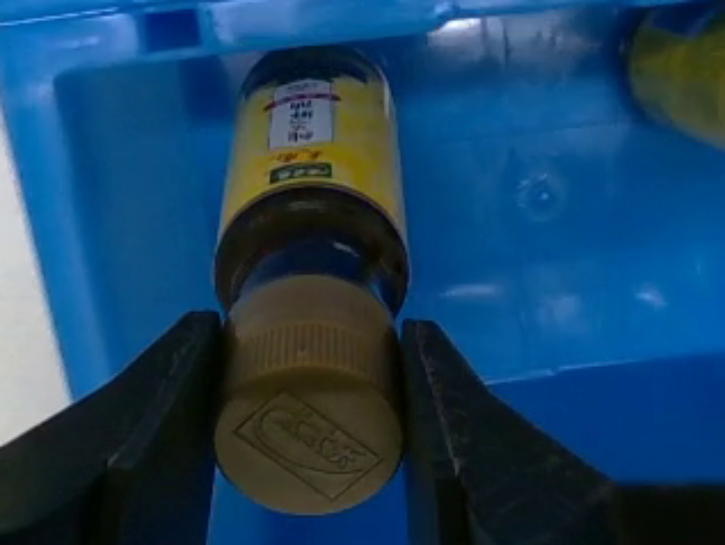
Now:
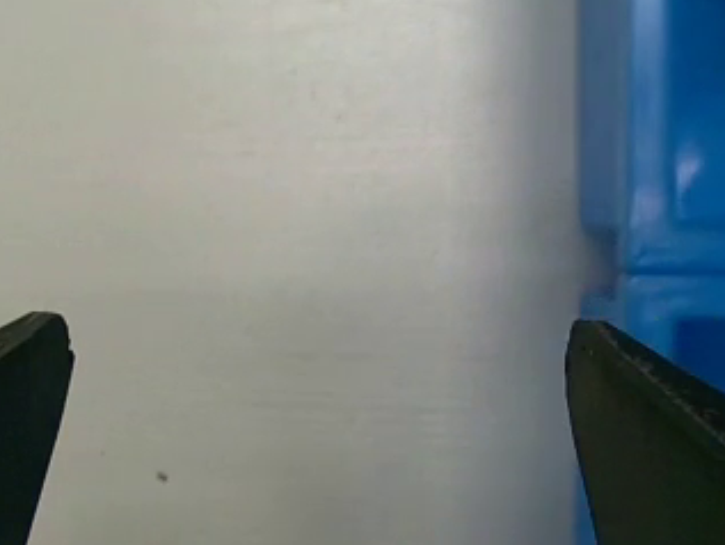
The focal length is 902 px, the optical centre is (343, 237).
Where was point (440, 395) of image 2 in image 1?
out of view
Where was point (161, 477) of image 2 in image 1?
out of view
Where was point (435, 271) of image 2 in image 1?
hidden
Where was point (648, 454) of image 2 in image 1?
on the gripper
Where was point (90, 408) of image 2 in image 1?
out of view
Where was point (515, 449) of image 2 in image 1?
out of view
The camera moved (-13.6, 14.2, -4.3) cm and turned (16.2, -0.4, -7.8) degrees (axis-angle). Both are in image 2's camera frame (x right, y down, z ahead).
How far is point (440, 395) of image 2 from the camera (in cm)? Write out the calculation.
In image 1: out of view, so can't triangulate
Estimated depth ~ 33.4 cm
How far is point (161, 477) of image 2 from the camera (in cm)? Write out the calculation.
In image 1: out of view, so can't triangulate
Estimated depth ~ 33.9 cm
